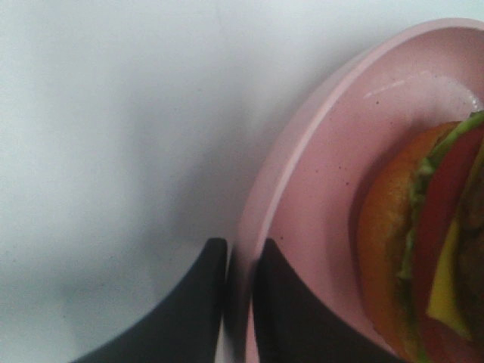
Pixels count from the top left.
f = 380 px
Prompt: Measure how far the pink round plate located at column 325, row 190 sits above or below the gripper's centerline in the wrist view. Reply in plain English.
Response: Estimate: 1.4 cm up.

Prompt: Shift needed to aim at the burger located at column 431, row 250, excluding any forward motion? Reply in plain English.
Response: Roughly 6.0 cm to the right and 0.4 cm up.

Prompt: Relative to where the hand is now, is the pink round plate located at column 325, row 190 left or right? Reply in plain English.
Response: Right for the pink round plate located at column 325, row 190.

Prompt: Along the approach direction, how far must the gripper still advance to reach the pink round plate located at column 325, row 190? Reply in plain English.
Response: Roughly 2.8 cm ahead of the tips.

